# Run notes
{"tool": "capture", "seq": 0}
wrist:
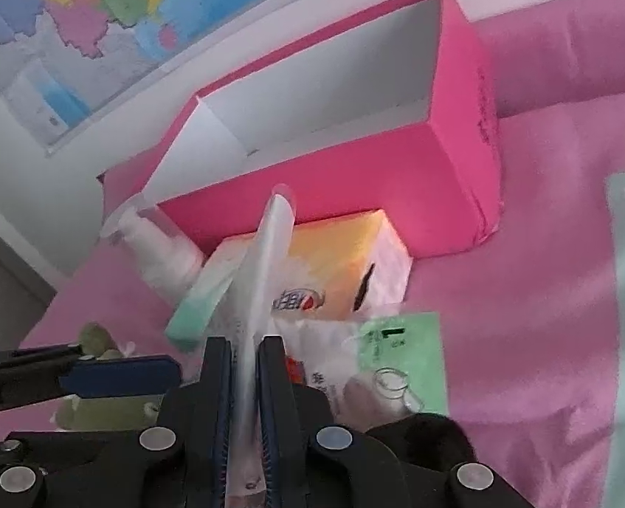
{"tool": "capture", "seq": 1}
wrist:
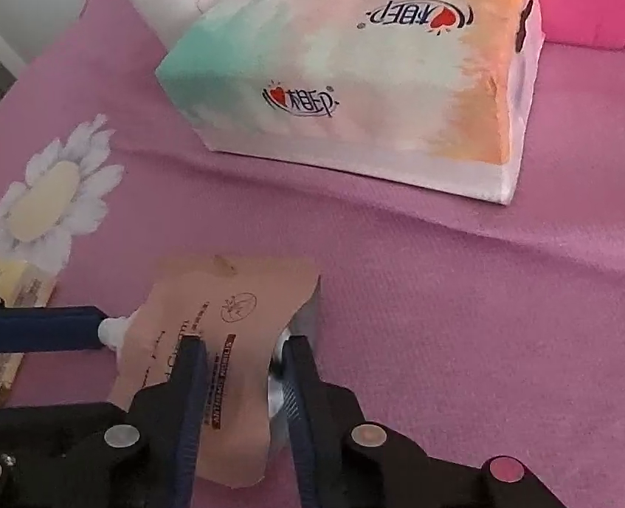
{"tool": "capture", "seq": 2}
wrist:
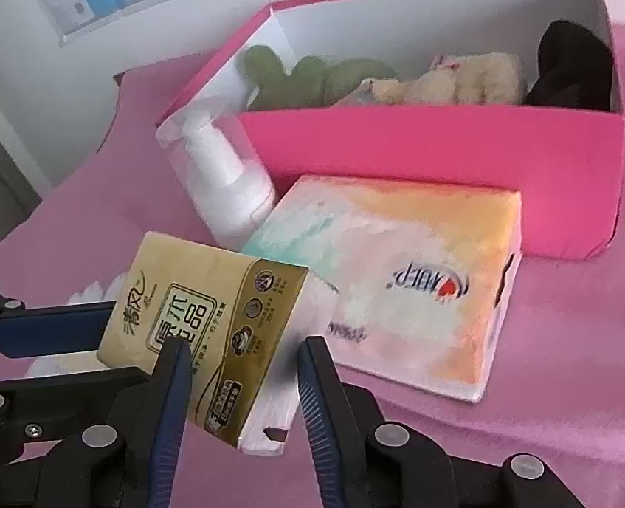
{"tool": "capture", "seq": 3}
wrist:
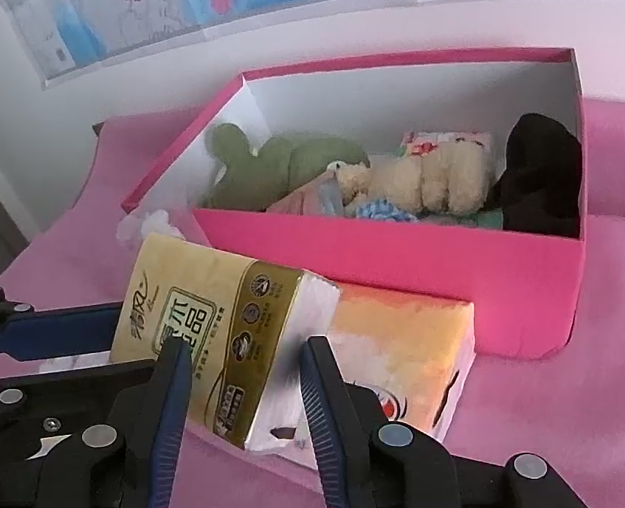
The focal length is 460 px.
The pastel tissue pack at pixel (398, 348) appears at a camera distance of 19.4 cm.
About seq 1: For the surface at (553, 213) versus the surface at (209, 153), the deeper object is the surface at (209, 153).
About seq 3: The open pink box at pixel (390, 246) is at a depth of 20.4 cm.
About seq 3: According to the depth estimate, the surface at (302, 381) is 11.9 cm from the camera.
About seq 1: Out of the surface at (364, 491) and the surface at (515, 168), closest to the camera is the surface at (364, 491).
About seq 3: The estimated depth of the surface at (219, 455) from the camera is 23.5 cm.
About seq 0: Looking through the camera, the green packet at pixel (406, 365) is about 16.9 cm away.
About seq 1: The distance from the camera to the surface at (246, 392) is 11.7 cm.
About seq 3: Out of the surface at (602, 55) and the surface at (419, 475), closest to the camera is the surface at (419, 475).
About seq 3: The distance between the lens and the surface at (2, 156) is 112.9 cm.
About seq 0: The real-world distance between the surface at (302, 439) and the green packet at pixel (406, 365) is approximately 9.7 cm.
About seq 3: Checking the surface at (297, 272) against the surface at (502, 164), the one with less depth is the surface at (297, 272).
